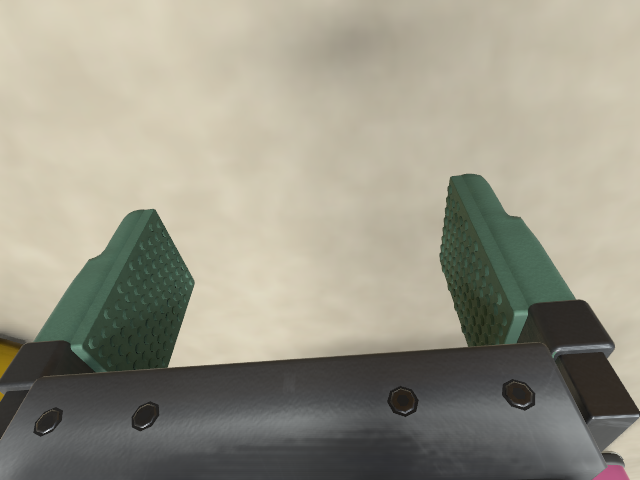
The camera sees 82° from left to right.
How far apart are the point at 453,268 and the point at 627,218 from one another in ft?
1.412

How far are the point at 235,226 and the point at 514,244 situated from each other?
366 mm

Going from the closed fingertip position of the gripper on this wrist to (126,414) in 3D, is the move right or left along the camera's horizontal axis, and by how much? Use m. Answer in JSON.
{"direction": "left", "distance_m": 0.028}

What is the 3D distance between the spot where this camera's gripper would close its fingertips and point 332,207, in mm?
279

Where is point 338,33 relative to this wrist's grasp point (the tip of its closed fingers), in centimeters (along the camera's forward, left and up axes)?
(16.0, -1.9, 16.0)

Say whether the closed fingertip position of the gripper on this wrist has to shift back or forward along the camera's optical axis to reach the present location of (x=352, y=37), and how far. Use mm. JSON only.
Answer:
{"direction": "forward", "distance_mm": 162}

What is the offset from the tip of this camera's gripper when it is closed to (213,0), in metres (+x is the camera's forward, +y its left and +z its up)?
(0.144, 0.074, 0.176)

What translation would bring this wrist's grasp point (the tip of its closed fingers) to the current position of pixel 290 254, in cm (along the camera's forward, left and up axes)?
(32.5, 3.1, -1.9)

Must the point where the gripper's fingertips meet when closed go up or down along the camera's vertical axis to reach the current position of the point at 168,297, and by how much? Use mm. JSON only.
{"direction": "down", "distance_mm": 21}

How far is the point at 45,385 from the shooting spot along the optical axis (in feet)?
0.230

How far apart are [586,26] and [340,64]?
193 millimetres

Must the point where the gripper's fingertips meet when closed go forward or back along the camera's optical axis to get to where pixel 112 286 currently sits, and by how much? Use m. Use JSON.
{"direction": "back", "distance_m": 0.033}

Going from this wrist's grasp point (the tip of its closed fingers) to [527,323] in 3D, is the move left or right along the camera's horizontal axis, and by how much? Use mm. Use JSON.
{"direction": "right", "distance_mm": 48}

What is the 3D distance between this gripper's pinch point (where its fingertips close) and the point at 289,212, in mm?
284

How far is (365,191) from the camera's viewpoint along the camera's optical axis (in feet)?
1.291

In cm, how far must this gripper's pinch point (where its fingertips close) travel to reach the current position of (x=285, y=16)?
22.8

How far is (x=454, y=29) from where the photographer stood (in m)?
0.290

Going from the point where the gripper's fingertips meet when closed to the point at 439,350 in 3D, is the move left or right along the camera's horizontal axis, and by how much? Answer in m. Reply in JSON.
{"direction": "right", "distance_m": 0.026}

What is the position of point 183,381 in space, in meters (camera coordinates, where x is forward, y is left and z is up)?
(0.067, 0.025, -0.025)

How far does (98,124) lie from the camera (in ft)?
1.118
